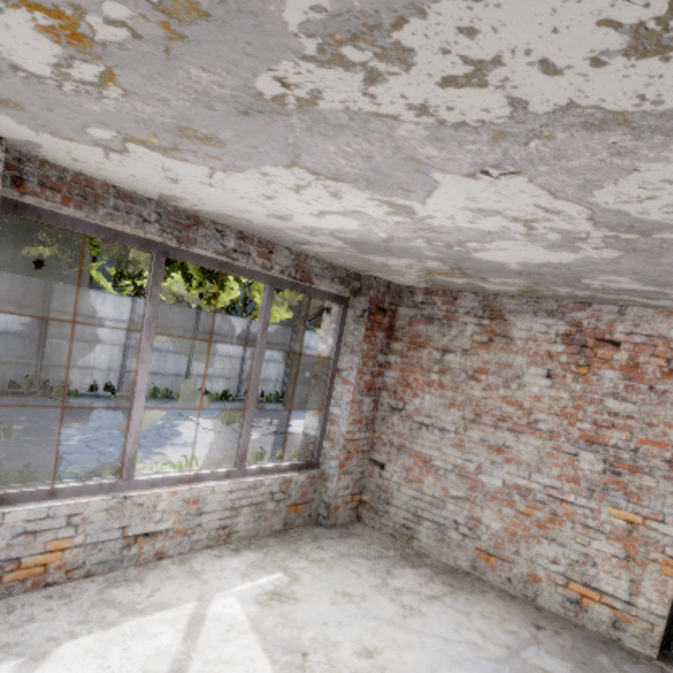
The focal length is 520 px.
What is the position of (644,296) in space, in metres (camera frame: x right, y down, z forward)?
(2.62, -0.32, 4.43)

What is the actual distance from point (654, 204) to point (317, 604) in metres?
3.96

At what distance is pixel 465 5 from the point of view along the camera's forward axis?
52.4 inches

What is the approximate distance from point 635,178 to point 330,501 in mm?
5164

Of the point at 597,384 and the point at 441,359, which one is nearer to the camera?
the point at 597,384

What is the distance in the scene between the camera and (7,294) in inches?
658

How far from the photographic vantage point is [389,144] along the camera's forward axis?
226 cm

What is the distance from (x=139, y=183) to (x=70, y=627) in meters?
3.22

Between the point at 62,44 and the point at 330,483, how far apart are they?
5.33 m

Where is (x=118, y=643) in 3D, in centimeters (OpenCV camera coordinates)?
(-154, 217, 342)

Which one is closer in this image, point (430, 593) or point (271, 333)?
point (430, 593)

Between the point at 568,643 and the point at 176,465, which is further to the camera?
the point at 176,465

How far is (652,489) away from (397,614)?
2664mm

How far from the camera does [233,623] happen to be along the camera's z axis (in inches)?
153

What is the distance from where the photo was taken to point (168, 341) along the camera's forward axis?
21062 mm

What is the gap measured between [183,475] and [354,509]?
264 cm

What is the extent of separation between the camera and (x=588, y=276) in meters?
4.09

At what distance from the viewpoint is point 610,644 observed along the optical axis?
456cm

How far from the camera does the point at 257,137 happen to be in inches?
98.1

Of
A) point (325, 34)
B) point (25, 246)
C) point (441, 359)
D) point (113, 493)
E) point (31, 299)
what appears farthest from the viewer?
point (25, 246)

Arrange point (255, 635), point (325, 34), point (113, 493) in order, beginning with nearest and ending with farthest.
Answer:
point (325, 34) < point (255, 635) < point (113, 493)

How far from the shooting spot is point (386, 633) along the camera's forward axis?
4.11m

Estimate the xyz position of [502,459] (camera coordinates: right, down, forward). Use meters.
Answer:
(1.86, 1.39, 5.61)
